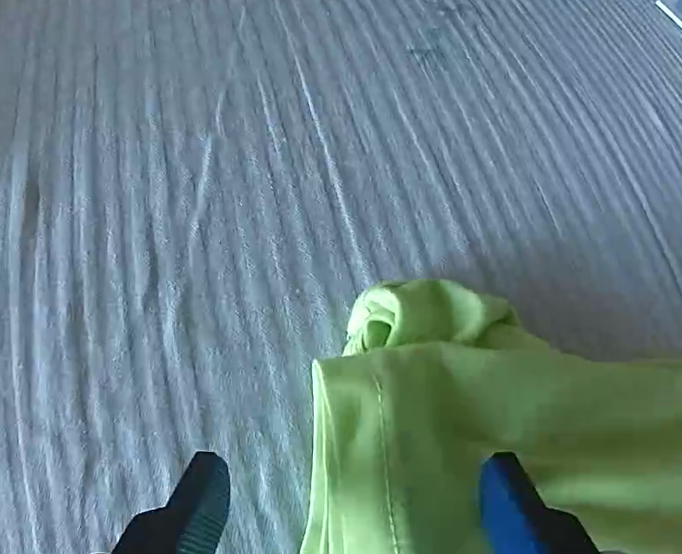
The z-distance from the camera to the point at <448, 512> is 111 mm.
Along the camera's viewing axis, the point at <659, 407> is 137 mm out.
The distance from the camera to the point at <43, 3> is 213 mm.
distance from the point at <161, 544> to the point at <348, 262> is roughly 108 mm
In camera coordinates, the point at <156, 253> has a depth of 161 mm.
The distance between the lens and the point at <348, 262> is 167 mm.
Measured from the camera, the farther of the point at <138, 336> and the point at <161, 544> is the point at <138, 336>.
The actual distance between the point at <43, 3> and the point at <138, 336> is close to 194 mm.
